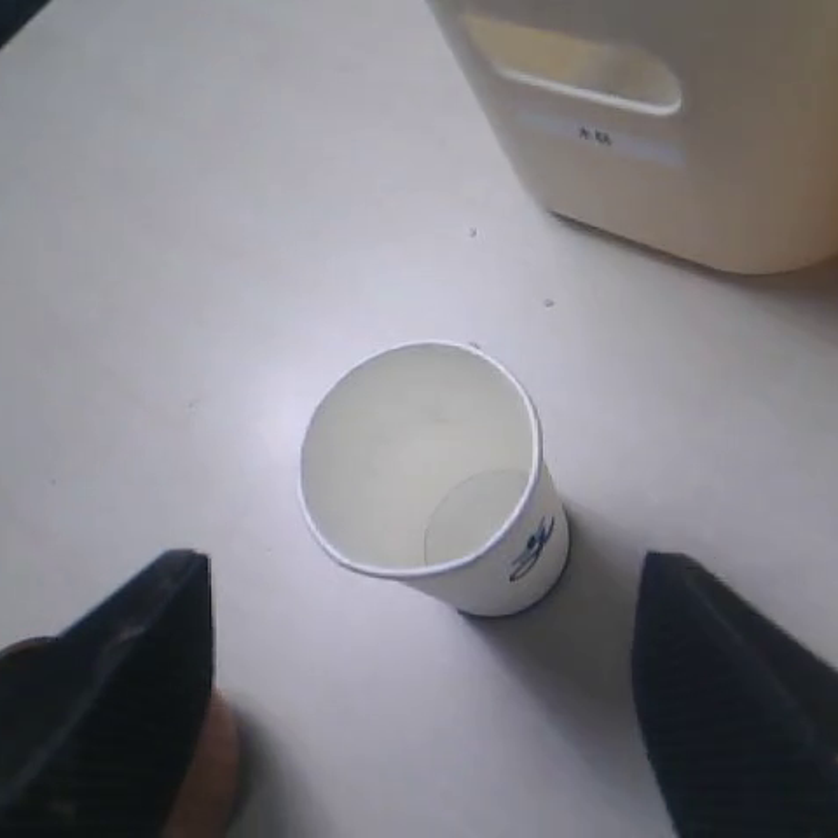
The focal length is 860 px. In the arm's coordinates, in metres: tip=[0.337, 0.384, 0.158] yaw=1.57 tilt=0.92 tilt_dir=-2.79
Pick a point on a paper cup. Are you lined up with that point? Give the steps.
Paper cup: pixel (428, 493)
Spot straight below the gripper: (652, 739)
Gap right in the picture ~ -0.071 m
Gap up in the picture ~ 0.085 m
Picture right, in the arm's axes = (cos(yaw), sin(yaw)) = (cos(1.57), sin(1.57)) = (0.001, 1.000)
Picture up, in the arm's axes = (-sin(yaw), cos(yaw)) = (-1.000, 0.001)
Move = gap right * picture right + gap up * picture up = -0.071 * (0.001, 1.000) + 0.085 * (-1.000, 0.001) = (-0.085, -0.071) m
Target = tip + move = (0.337, 0.384) + (-0.085, -0.071) = (0.252, 0.313) m
Distance to move = sqrt((-0.085)**2 + (-0.071)**2) = 0.111 m
Lined up (within 0.02 m)? 0.111 >= 0.02, so no
